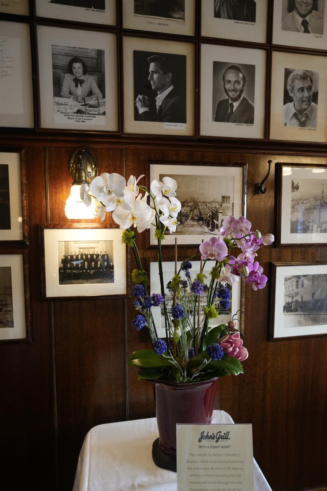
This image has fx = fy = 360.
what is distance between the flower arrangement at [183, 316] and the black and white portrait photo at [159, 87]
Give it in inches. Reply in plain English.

Straight-line distance, the flower arrangement at [183, 316] to the black and white portrait photo at [159, 87]: 31.9in.

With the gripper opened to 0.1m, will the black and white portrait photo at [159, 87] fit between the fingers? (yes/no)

No.

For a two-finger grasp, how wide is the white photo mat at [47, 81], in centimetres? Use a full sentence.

The white photo mat at [47, 81] has a width of 26.6cm.

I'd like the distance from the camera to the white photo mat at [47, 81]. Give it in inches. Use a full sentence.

The estimated depth of the white photo mat at [47, 81] from the camera is 47.3in.

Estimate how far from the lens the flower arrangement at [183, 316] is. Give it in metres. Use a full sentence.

The flower arrangement at [183, 316] is at a depth of 0.992m.

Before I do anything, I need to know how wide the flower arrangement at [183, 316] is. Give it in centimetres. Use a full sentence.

The width of the flower arrangement at [183, 316] is 40.7cm.

